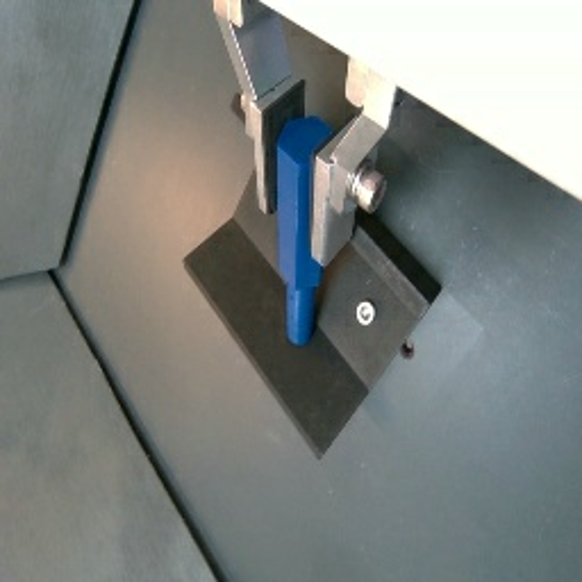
How much distance separates the camera from the peg at [296, 228]? In centimeters, please. Answer in a sentence.
Answer: The z-distance from the camera to the peg at [296, 228] is 14.2 centimeters.
How far apart, point to point, are pixel [323, 537] and the small screw at [364, 314]? In centimeters, please. Answer in a sentence.
Answer: The distance of pixel [323, 537] from the small screw at [364, 314] is about 11.8 centimeters.
Depth estimate for the small screw at [364, 314], please. In centimeters, please. Answer in a sentence.
Answer: Seen from the camera, the small screw at [364, 314] lies at a depth of 19.2 centimeters.
Give an estimate of the distance between the peg at [296, 228] and the fixture at [271, 342]. In centimeters, please. Answer in a sentence.
Answer: Taking depth into account, the peg at [296, 228] and the fixture at [271, 342] are 7.4 centimeters apart.
Identify the one closer to the camera: pixel [278, 521] or the fixture at [271, 342]. Answer in a sentence.
Answer: Comparing how far pixel [278, 521] and the fixture at [271, 342] are from the camera, the nearer is the fixture at [271, 342].
What's the depth of pixel [169, 173] in this frame? In centimeters, please. Answer in a sentence.
Answer: From where the picture was taken, pixel [169, 173] is about 26.9 centimeters away.
Find how much deeper pixel [323, 537] is than pixel [410, 173] in this image. In centimeters, please. Answer in a sentence.
Answer: Pixel [323, 537] sits deeper in the scene than pixel [410, 173], by 4.4 centimeters.
